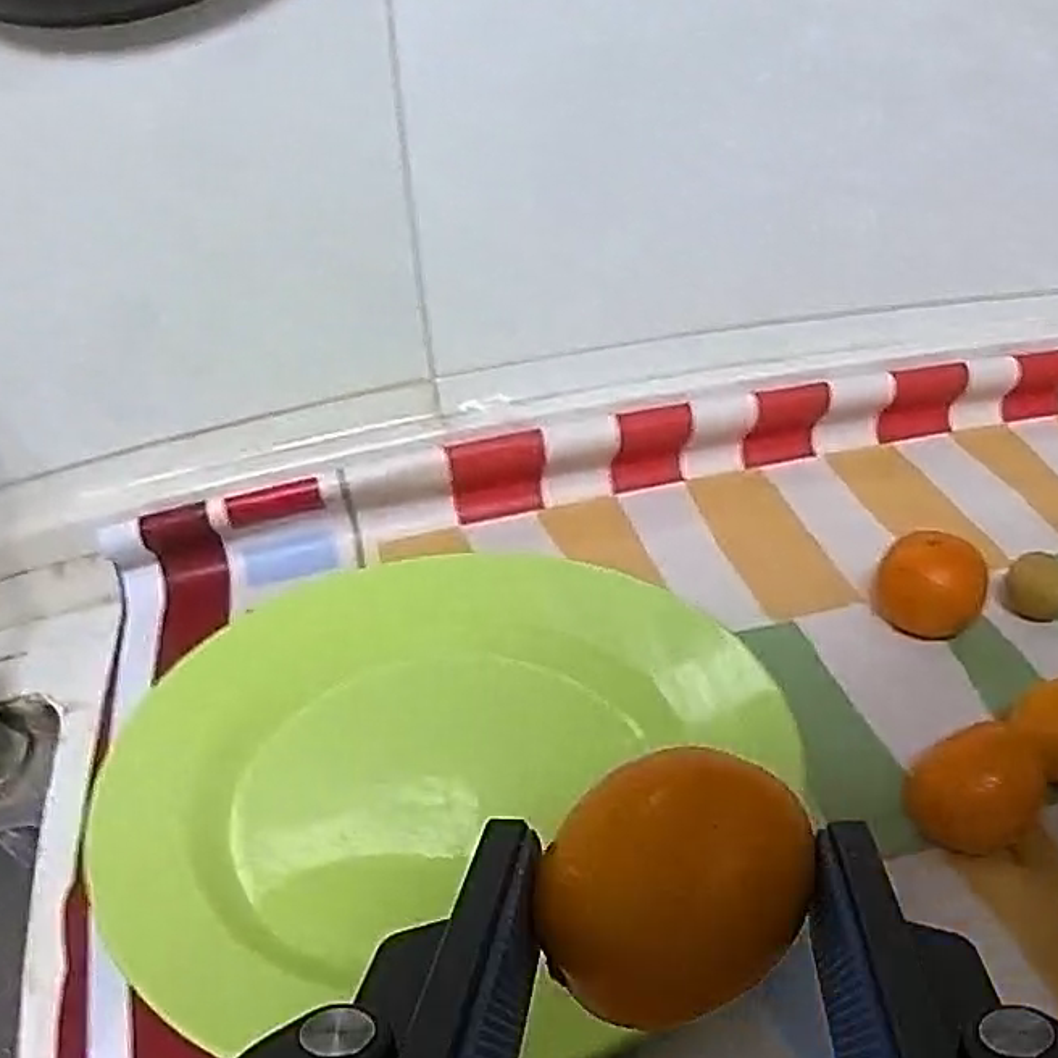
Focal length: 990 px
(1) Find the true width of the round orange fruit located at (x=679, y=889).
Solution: 3.4 centimetres.
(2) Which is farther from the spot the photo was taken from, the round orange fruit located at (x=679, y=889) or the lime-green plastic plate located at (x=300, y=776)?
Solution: The lime-green plastic plate.
